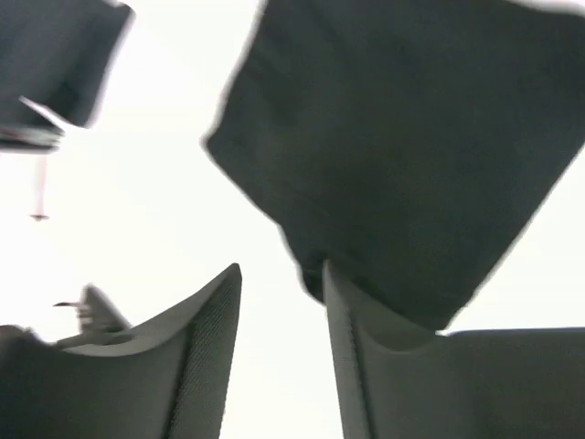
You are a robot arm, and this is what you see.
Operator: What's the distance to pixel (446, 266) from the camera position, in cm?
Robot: 19.7 cm
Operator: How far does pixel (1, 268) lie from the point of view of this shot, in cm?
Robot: 57.0 cm
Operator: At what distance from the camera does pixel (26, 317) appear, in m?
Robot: 0.627 m
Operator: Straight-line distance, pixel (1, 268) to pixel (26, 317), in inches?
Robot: 4.3 in
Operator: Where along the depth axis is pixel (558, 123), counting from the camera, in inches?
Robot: 6.5 in
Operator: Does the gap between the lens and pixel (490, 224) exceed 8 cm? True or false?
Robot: true
